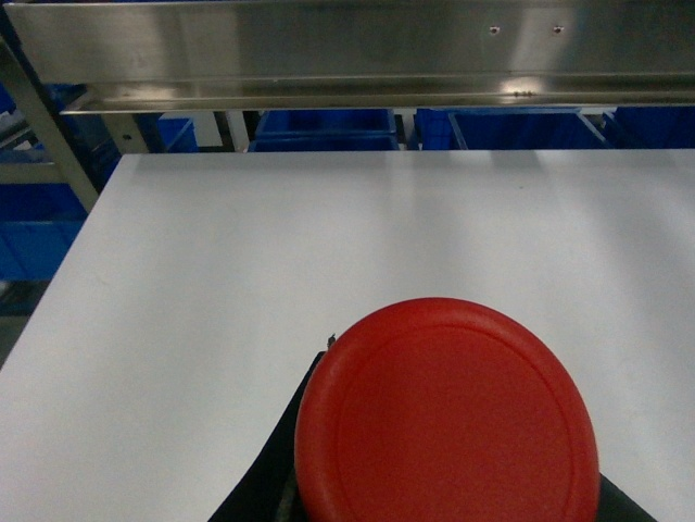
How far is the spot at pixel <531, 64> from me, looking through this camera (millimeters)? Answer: Depth: 402mm.
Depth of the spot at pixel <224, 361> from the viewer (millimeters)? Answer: I'd estimate 366mm.
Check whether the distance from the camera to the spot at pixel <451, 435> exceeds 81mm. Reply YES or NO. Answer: NO
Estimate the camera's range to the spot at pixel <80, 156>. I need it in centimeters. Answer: That's 64.4cm.
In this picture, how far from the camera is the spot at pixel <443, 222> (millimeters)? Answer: It's about 464mm away.
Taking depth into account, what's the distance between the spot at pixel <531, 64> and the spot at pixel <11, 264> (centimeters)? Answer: Close to 117.3cm.
